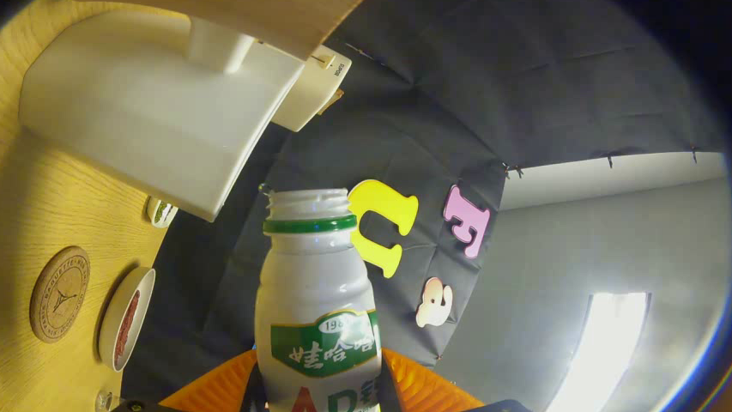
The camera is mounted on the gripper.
Taking the surface at x=557, y=314 as the reference, the surface at x=559, y=266 is farther away by 35 cm.
The segment joining the large white block-shaped stand @ x=148, y=108 and the white plastic bottle @ x=317, y=331 has a length of 12 cm.
Comparing the large white block-shaped stand @ x=148, y=108 and the surface at x=435, y=216, the more distant object is the surface at x=435, y=216.
From the look of it, the white plastic bottle @ x=317, y=331 is 9 cm from the camera.
The Euclidean distance from the surface at x=435, y=216 to the surface at x=226, y=47 measures 130 cm.
The picture puts the surface at x=116, y=134 at a depth of 8 cm.
Measured from the camera, the surface at x=172, y=293 is 62 cm away.
